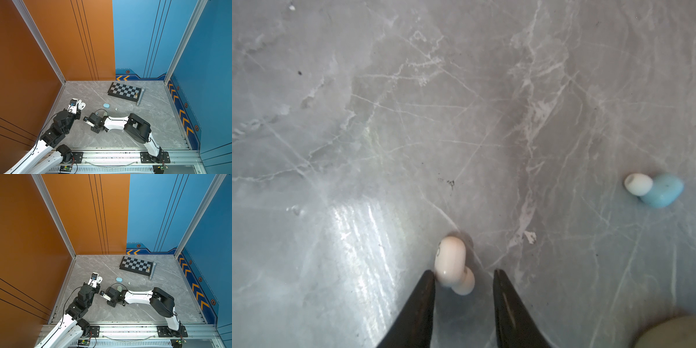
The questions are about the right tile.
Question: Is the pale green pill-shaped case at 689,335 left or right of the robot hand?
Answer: right

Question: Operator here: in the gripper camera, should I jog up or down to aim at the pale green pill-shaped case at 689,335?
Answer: down

